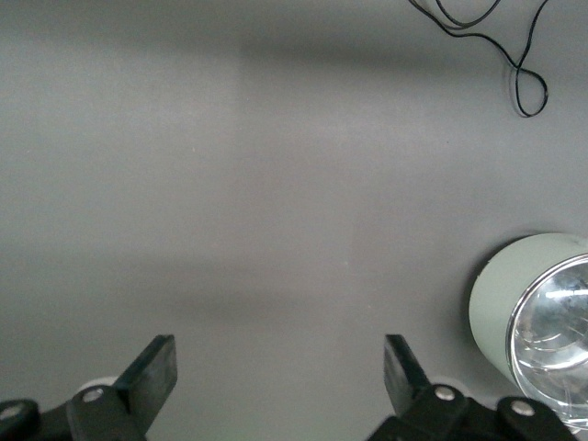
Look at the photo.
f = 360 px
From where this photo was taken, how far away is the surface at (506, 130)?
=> 0.549 meters or so.
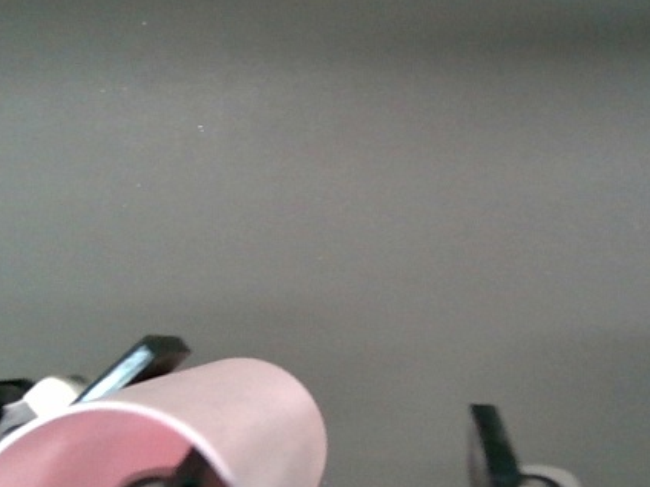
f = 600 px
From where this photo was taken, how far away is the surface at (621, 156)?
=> 0.464 meters or so.
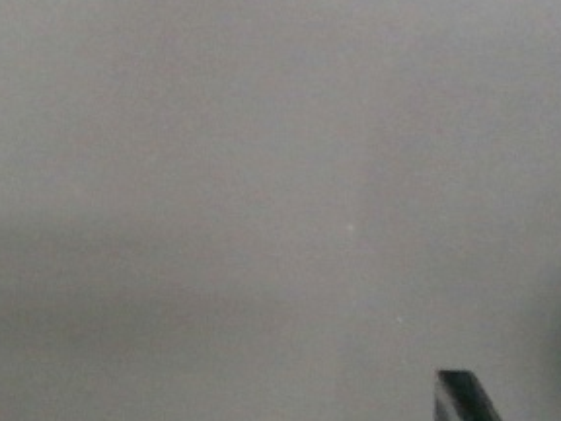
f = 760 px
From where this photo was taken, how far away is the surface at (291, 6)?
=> 0.559 meters or so.
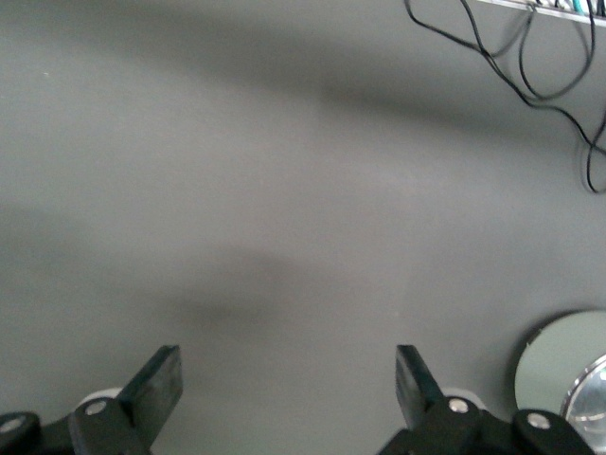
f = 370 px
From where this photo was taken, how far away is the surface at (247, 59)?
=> 0.574 meters or so.
